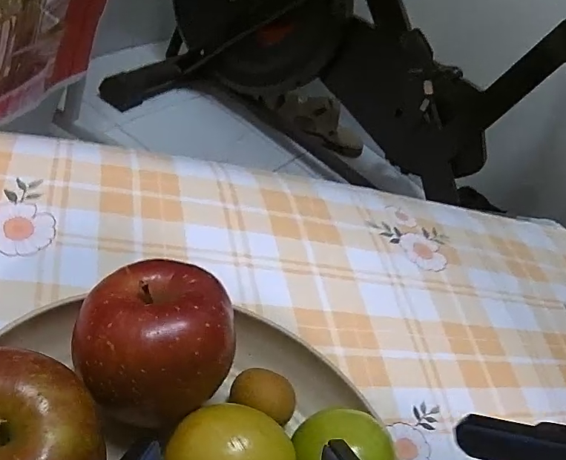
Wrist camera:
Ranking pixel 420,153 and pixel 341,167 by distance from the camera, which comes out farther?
pixel 341,167

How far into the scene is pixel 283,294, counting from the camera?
30.6 cm

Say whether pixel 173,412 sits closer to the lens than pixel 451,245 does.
yes

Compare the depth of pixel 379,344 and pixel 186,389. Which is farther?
pixel 379,344

